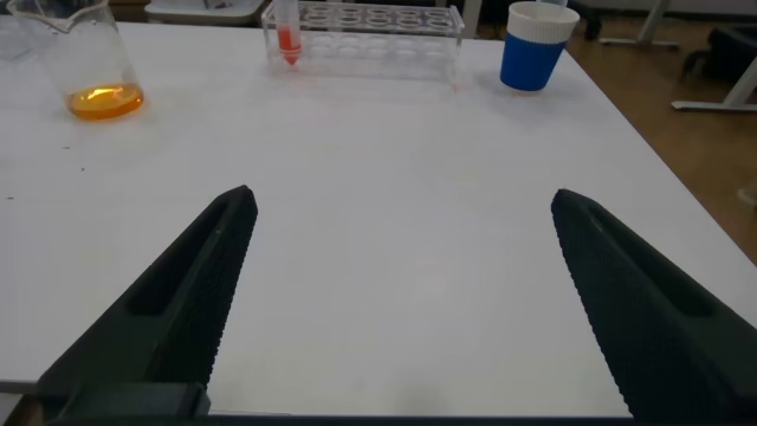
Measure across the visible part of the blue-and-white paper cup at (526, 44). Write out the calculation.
Real size ≈ 6.5 cm
Edges: (505, 41), (561, 51)
Size in the image = √((561 − 505)² + (51 − 41)²) = 57 px
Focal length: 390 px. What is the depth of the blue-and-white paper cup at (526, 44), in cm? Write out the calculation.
Distance = focal length × real size / size in the image = 390 × 6.5 / 57 = 44.5 cm
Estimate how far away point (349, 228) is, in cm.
31.1
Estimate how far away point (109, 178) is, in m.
0.34
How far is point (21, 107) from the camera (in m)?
0.42
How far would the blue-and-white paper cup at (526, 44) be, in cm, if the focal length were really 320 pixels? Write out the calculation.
Distance = focal length × real size / size in the image = 320 × 6.5 / 57 = 36.5 cm
